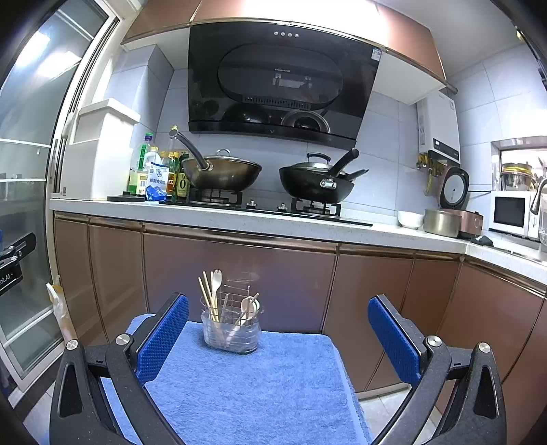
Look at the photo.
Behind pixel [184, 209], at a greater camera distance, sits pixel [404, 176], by 60.7 cm.
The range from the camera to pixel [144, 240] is 52.4 cm.
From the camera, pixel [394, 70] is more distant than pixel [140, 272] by 20.2 cm.
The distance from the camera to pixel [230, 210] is 58.4 cm.
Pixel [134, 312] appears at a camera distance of 56.0 cm.
